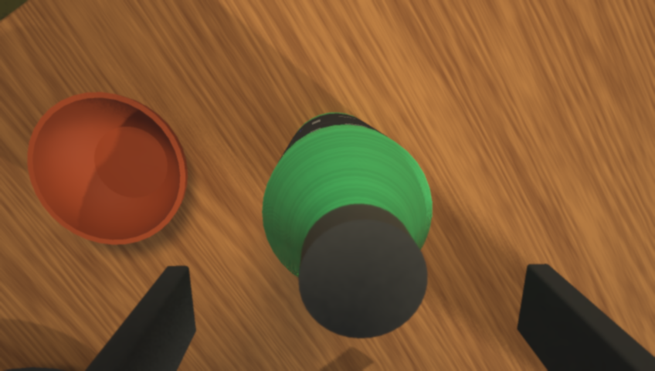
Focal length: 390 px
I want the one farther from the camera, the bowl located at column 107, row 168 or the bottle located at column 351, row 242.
The bowl
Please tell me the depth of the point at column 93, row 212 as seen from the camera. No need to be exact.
24 centimeters
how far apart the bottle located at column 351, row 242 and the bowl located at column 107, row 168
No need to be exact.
22 centimeters
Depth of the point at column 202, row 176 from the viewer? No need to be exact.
26 centimeters
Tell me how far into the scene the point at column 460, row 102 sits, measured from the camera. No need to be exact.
25 centimeters
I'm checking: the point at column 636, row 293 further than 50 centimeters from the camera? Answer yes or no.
No
